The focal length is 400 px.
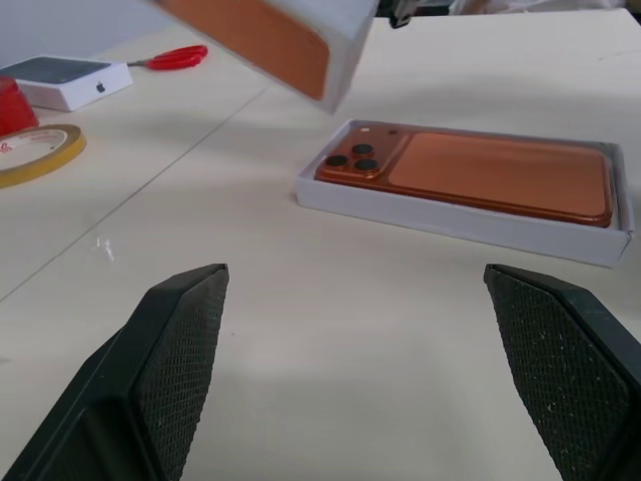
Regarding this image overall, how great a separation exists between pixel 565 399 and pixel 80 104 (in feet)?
1.770

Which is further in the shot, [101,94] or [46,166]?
[101,94]

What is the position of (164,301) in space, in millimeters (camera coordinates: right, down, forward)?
(-29, 11, 72)

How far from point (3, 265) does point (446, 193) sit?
0.264m

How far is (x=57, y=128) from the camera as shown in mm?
385

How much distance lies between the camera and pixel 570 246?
187 mm

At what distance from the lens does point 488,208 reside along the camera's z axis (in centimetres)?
20.3

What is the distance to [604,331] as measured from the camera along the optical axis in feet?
0.214

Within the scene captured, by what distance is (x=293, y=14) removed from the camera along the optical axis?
0.174 metres

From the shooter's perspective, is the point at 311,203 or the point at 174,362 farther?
the point at 311,203

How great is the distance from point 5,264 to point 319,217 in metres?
0.194

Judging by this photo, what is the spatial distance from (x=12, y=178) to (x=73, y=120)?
137mm

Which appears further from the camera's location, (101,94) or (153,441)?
(101,94)

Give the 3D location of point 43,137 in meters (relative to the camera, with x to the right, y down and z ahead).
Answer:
(-0.272, -0.101, 0.383)

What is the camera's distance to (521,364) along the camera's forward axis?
0.086 metres

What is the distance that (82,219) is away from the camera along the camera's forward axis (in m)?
0.267

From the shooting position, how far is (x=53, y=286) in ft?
0.709

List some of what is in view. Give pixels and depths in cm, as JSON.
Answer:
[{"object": "box", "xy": [455, 217], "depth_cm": 20.8}]
